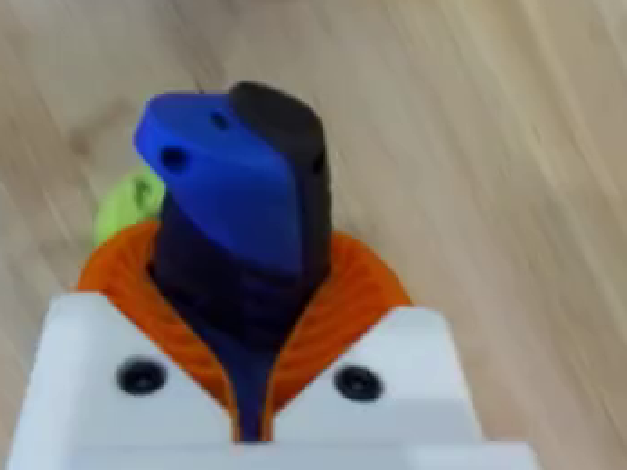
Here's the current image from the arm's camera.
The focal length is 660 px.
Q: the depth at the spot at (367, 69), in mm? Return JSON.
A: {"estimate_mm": 471}
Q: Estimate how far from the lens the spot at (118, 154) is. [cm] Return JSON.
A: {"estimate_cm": 42.4}
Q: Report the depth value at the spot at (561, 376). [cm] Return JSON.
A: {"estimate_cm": 52.9}
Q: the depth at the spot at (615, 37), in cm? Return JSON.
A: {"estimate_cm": 52.7}
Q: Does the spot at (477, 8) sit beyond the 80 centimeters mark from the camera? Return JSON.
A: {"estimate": false}
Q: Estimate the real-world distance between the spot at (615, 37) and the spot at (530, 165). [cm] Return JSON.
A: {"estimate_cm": 12.2}
